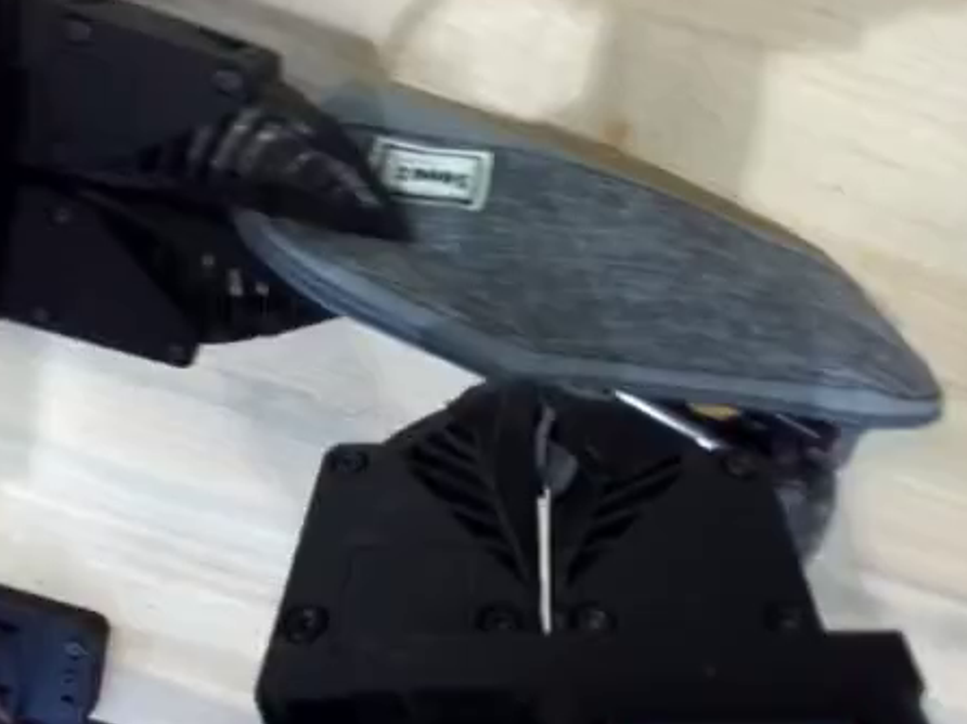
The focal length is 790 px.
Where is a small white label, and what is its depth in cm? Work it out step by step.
Pixel: (439, 176)
Edges: (426, 203), (433, 147)
Apparent span = √((433 − 426)² + (203 − 147)²) = 56 px
Real span ≈ 1.9 cm
Depth = focal length × real span ÷ apparent span = 790 × 1.9 ÷ 56 = 26.8 cm
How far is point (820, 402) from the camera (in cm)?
23.0
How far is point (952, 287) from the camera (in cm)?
30.5
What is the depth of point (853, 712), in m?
0.096
